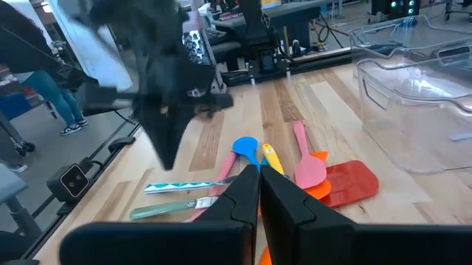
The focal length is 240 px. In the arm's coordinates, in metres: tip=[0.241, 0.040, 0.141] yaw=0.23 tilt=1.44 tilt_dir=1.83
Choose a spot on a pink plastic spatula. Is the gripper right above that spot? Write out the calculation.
Pink plastic spatula: at (310, 169)
Where the gripper would land: below the picture
Error right in the picture ~ 0.056 m
Error up in the picture ~ 0.158 m
Picture right, in the arm's axes = (cos(yaw), sin(yaw)) = (cos(0.23), sin(0.23)) = (0.974, 0.228)
Picture up, in the arm's axes = (-sin(yaw), cos(yaw)) = (-0.228, 0.974)
Move = error right * picture right + error up * picture up = 0.056 * (0.974, 0.228) + 0.158 * (-0.228, 0.974) = (0.019, 0.167) m
New position = tip + move = (0.241, 0.040) + (0.019, 0.167) = (0.260, 0.207) m
Length of the move = sqrt(0.019**2 + 0.167**2) = 0.168 m
Lined up (within 0.02 m)? 0.168 >= 0.02, so no
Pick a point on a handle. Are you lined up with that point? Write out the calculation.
Handle: at (151, 210)
Where the gripper would land: below the picture
Error right in the picture ~ -0.165 m
Error up in the picture ~ 0.152 m
Picture right, in the arm's axes = (cos(yaw), sin(yaw)) = (cos(0.23), sin(0.23)) = (0.974, 0.228)
Picture up, in the arm's axes = (-sin(yaw), cos(yaw)) = (-0.228, 0.974)
Move = error right * picture right + error up * picture up = -0.165 * (0.974, 0.228) + 0.152 * (-0.228, 0.974) = (-0.195, 0.110) m
New position = tip + move = (0.241, 0.040) + (-0.195, 0.110) = (0.046, 0.150) m
Length of the move = sqrt((-0.195)**2 + 0.110**2) = 0.224 m
Lined up (within 0.02 m)? 0.224 >= 0.02, so no
